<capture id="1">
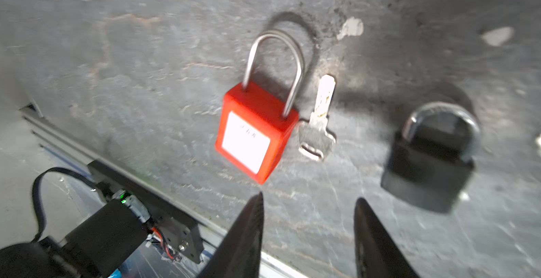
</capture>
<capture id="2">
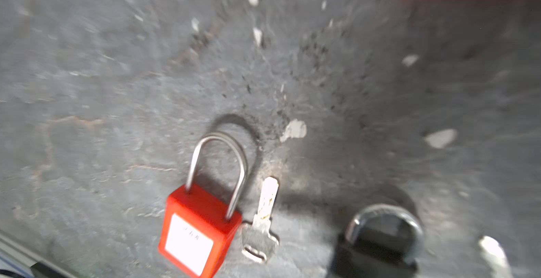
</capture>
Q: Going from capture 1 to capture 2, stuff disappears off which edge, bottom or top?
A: bottom
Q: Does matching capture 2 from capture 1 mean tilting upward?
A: yes
